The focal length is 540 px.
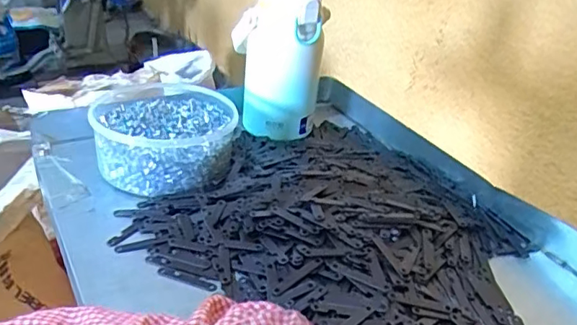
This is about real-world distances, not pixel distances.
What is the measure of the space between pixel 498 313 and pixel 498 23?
1134mm

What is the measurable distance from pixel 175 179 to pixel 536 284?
1.141ft

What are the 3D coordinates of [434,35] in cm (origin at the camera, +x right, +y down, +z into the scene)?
(43.2, -37.4, 159.4)

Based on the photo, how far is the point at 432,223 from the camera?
19.85 inches

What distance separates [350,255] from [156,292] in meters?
0.161

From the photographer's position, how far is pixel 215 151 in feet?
1.816

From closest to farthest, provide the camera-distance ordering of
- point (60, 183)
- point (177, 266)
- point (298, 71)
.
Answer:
point (177, 266) → point (60, 183) → point (298, 71)

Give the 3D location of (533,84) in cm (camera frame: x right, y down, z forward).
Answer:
(61.9, -19.8, 136.3)

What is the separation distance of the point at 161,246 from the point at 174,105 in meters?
0.188

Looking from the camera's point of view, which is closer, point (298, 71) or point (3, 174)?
point (298, 71)

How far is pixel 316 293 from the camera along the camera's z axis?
0.408m

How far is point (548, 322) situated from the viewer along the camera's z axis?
1.422 ft

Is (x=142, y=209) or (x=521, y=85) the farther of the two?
(x=521, y=85)

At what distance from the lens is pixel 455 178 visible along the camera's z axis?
596 millimetres

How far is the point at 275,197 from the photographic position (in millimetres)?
515

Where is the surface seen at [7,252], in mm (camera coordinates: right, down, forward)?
(-606, 194, 1164)

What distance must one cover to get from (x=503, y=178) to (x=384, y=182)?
0.991m

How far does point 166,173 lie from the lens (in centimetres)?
52.7

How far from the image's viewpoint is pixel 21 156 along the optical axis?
1181 mm

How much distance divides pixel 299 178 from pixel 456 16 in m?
1.144

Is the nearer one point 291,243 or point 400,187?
point 291,243

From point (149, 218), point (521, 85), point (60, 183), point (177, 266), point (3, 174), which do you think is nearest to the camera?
point (177, 266)

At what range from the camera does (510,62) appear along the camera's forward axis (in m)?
1.391
